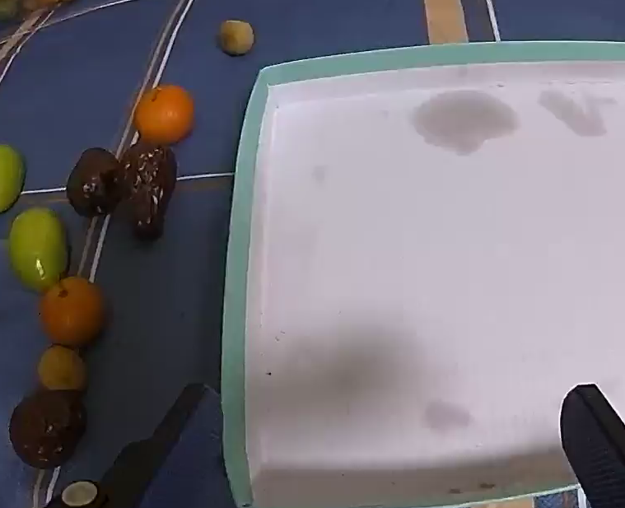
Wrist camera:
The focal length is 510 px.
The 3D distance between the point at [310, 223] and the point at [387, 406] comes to 97 mm.
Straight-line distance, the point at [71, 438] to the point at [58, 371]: 33 mm.
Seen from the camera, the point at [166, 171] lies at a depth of 265 mm.
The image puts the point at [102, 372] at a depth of 230 mm.
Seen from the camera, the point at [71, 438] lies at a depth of 198 mm.
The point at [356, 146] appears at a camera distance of 267 mm.
